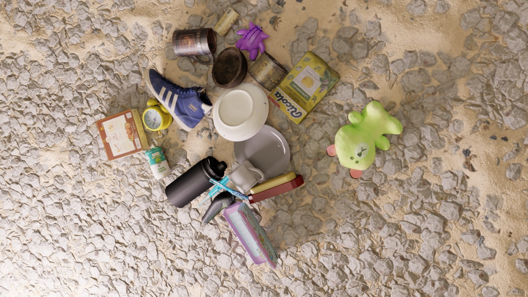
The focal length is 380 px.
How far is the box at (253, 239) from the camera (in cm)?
113.1
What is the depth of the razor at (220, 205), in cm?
119.3
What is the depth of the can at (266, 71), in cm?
106.5
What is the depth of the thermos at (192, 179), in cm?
117.5
